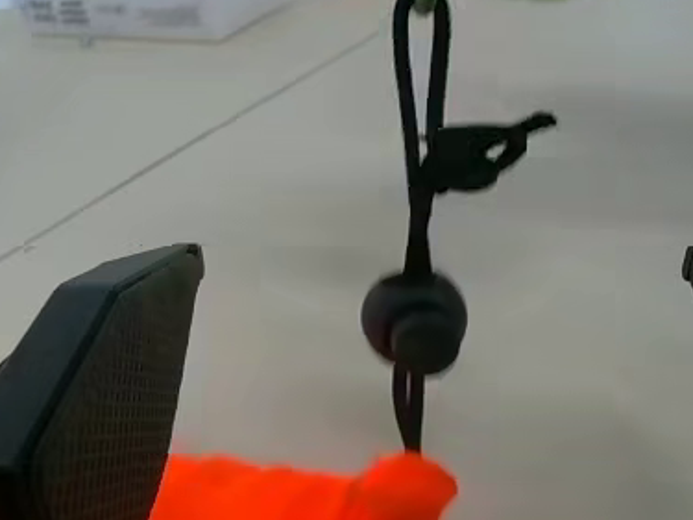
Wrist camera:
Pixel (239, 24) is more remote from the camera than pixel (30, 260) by 17.9 cm.
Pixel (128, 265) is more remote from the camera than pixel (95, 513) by 2.0 cm.
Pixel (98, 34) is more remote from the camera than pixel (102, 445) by 40.5 cm.
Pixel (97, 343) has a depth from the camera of 7.1 cm.
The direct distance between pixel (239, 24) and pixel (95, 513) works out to 41.5 cm.
